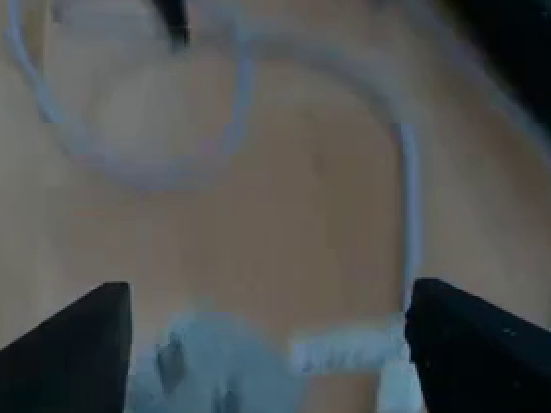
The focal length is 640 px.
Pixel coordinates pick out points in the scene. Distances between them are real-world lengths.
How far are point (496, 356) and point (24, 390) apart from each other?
0.180ft

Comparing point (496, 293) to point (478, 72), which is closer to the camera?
point (496, 293)

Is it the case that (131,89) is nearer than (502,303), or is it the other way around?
(502,303)

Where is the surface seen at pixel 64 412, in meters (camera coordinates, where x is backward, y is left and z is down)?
(-0.069, 0.023, 0.023)

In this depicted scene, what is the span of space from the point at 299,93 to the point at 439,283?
0.132 m

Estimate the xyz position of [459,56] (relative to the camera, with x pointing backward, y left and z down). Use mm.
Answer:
(-238, -65, -54)

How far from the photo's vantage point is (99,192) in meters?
0.200

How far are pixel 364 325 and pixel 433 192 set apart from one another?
51 mm

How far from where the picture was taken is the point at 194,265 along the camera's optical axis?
0.606ft

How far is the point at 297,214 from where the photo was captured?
0.644 feet

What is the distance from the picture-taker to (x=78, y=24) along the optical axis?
0.817 feet

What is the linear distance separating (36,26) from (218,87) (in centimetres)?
8.4

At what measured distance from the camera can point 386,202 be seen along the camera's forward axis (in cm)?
19.9

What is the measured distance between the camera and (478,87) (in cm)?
22.8

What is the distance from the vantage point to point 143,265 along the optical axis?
18.4 cm

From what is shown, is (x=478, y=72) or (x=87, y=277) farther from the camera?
(x=478, y=72)

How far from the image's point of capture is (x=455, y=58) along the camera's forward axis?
0.237 meters

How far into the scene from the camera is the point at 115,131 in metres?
0.216

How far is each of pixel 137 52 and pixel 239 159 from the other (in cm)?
6.7

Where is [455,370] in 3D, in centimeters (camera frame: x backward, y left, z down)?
(-9.0, -2.4, 2.2)

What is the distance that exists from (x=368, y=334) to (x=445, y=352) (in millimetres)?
81
